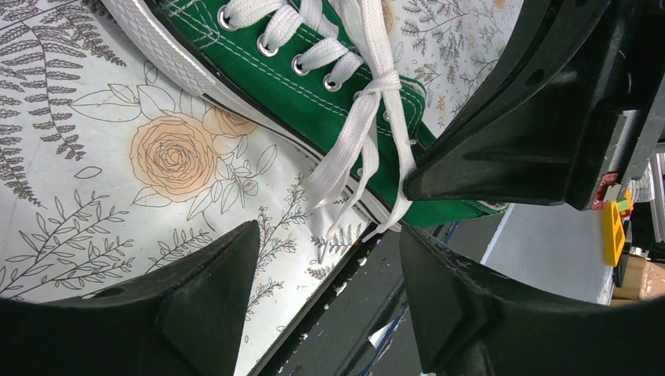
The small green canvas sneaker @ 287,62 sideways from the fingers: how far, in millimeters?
Left 19 mm.
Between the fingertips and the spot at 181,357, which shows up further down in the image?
The spot at 181,357.
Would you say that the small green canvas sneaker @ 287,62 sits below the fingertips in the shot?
No.
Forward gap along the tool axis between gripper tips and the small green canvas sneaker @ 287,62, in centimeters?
Around 6.0 cm.
